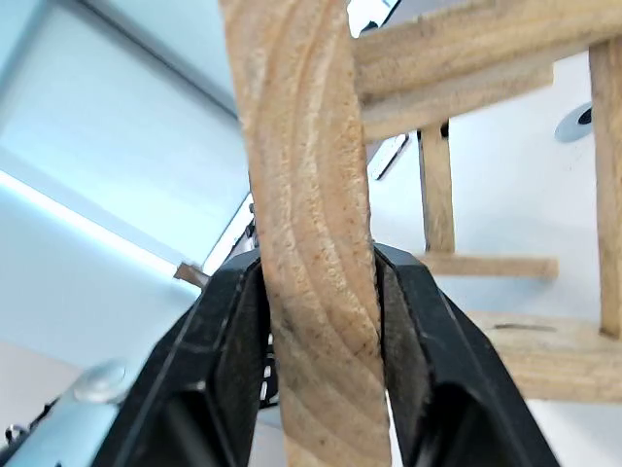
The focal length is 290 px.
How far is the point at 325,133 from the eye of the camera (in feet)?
0.240

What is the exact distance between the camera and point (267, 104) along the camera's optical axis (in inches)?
2.89

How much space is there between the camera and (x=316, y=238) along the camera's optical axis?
74 millimetres

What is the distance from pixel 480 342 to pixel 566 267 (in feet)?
0.992

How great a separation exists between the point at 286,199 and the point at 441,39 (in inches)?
2.67

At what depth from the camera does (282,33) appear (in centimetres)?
7.1

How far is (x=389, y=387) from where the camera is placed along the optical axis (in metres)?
0.071

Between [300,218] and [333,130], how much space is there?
0.023m

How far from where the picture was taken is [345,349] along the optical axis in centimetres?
7.6

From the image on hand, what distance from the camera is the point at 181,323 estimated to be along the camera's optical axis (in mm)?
59

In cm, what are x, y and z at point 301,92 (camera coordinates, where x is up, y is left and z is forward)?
(3.7, 0.4, 7.3)

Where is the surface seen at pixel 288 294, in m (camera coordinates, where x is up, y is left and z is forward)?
(-0.013, 0.007, 0.075)

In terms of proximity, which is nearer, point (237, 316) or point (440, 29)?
point (237, 316)

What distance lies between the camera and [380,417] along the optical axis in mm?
78

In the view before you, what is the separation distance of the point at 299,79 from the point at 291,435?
93 mm
